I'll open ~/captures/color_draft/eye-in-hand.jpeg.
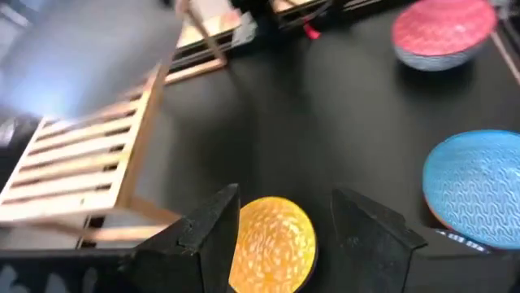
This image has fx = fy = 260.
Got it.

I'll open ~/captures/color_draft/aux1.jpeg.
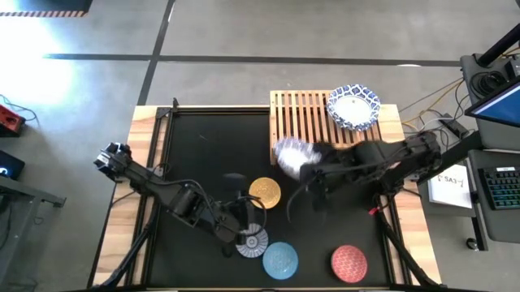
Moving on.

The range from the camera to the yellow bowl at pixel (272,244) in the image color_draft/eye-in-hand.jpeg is 0.36 m.
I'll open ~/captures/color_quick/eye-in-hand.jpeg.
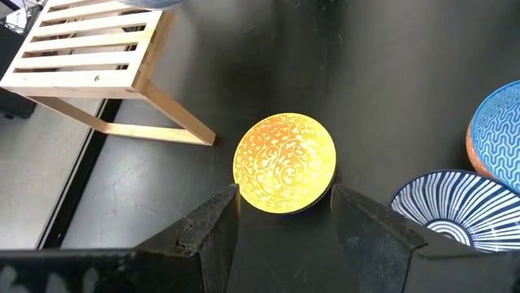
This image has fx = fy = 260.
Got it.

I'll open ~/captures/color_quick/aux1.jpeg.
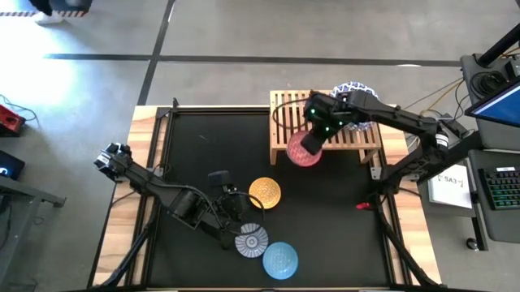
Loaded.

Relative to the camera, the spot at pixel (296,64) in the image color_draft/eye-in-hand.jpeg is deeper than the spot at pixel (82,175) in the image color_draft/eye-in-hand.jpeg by 0.18 m.
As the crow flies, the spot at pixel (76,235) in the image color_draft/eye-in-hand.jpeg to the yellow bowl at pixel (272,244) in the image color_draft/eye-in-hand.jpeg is 0.37 m.
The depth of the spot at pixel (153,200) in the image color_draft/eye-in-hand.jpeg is 0.50 m.
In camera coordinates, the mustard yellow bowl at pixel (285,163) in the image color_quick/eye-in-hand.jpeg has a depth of 0.35 m.
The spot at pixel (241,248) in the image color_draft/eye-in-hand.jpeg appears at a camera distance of 0.35 m.
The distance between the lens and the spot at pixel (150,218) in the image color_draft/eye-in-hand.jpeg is 0.33 m.
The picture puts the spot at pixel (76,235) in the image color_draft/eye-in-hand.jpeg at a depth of 0.47 m.
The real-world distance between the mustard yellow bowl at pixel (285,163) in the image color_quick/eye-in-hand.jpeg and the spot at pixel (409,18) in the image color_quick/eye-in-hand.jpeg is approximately 0.27 m.
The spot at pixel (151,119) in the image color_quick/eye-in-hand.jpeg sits 0.48 m from the camera.
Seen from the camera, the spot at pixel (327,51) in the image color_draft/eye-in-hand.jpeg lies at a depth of 0.50 m.
